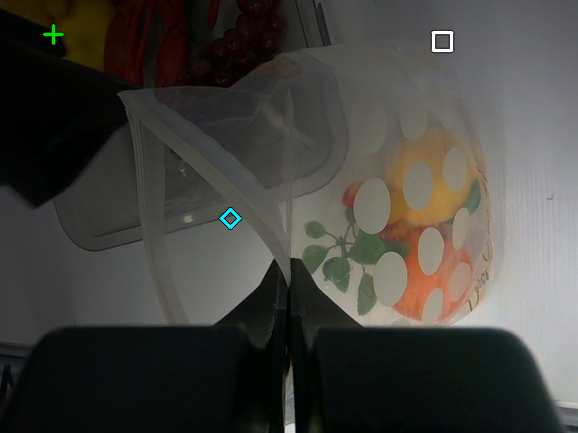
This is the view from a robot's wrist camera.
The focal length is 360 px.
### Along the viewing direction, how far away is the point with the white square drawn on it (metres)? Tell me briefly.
Looks like 0.308 metres.

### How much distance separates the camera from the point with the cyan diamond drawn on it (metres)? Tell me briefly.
Estimated at 0.396 metres.

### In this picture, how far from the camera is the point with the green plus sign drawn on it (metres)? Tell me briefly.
Maybe 0.216 metres.

